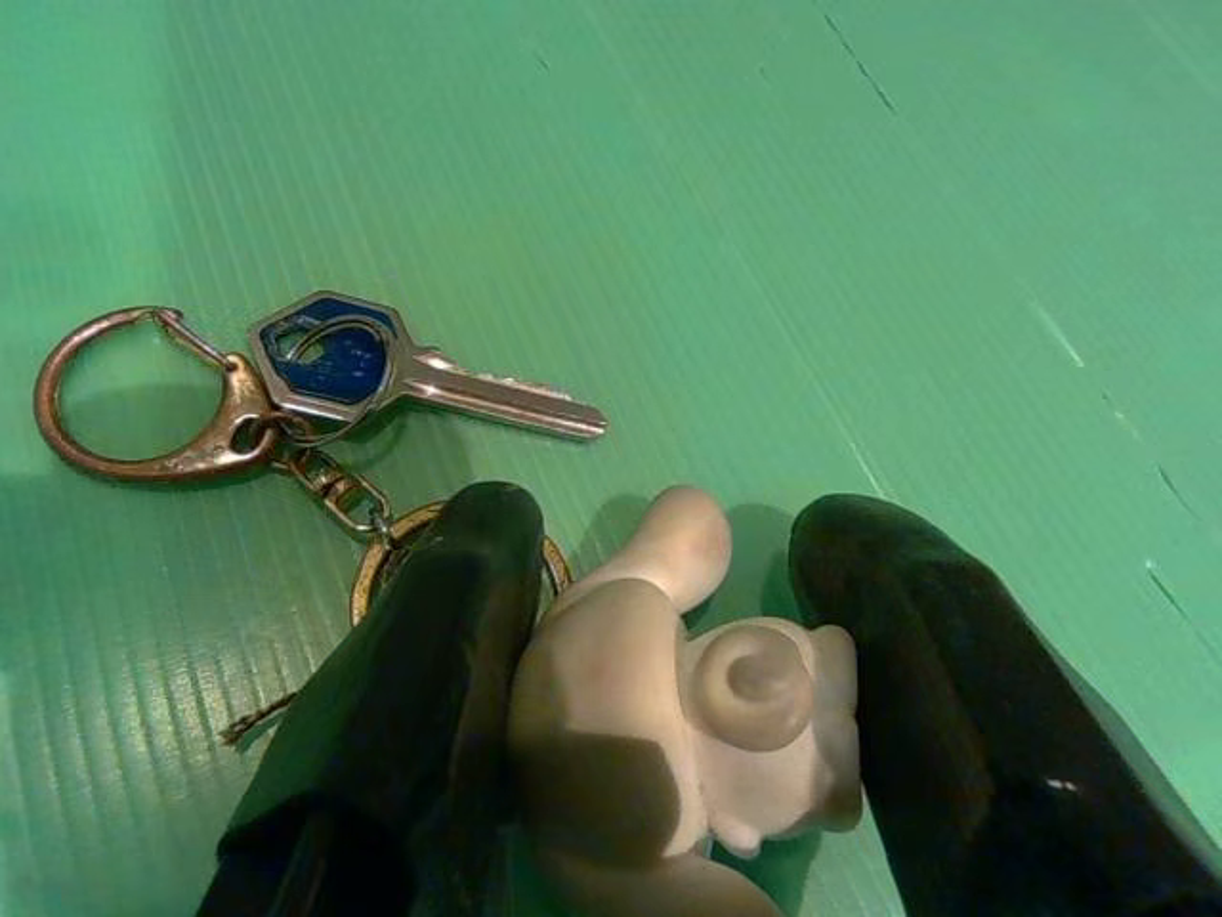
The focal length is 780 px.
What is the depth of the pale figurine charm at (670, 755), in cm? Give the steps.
Actual span ≈ 3.6 cm
Opposite edges: (550, 878), (798, 625)
Span in the image = sqrt((798 - 550)^2 + (878 - 625)^2) = 354 px
Distance from the camera = focal length * actual span / span in the image = 780 * 3.6 / 354 = 7.9 cm
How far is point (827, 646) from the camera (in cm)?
8.3
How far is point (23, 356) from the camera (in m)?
0.11
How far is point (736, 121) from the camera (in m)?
0.16
